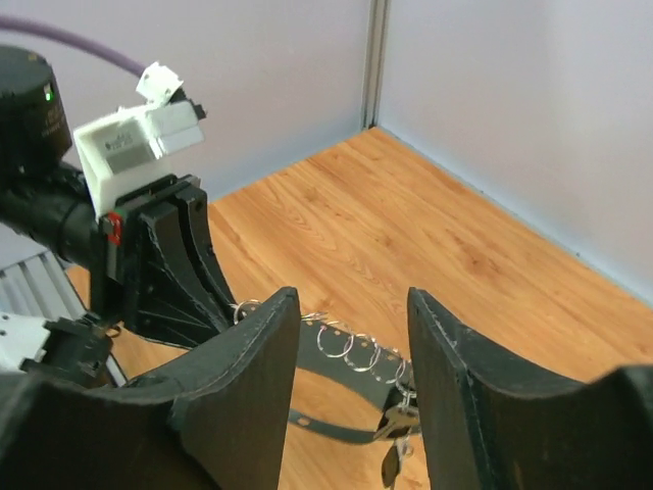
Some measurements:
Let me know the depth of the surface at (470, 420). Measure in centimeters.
7.0 centimeters
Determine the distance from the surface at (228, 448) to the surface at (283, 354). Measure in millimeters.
49 millimeters
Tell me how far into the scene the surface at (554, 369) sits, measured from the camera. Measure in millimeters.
623 millimeters
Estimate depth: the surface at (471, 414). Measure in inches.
2.7 inches
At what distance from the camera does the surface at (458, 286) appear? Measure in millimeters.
725 millimeters
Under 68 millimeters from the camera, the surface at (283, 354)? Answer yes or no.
no
